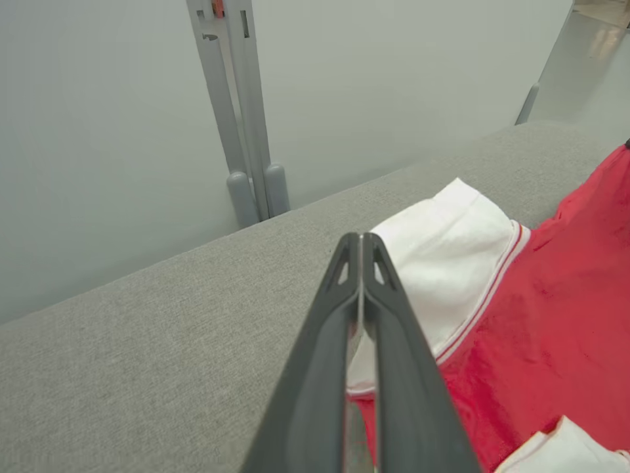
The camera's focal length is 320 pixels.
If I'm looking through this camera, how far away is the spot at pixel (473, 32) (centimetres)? 67.8
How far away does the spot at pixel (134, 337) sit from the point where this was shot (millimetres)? 266
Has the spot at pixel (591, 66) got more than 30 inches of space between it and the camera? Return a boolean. True
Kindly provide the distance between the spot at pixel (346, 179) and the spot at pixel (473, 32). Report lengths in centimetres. 44.8
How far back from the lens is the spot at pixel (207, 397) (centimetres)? 22.9
